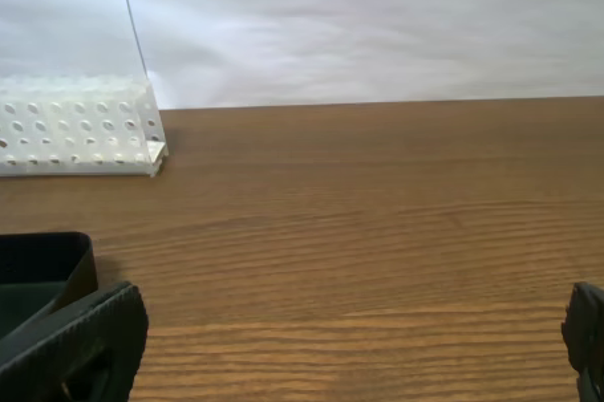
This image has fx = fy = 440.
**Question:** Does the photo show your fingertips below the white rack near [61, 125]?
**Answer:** yes

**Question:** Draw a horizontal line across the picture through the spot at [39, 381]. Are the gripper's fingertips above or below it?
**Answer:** above

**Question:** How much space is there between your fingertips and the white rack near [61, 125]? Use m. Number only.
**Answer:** 0.445

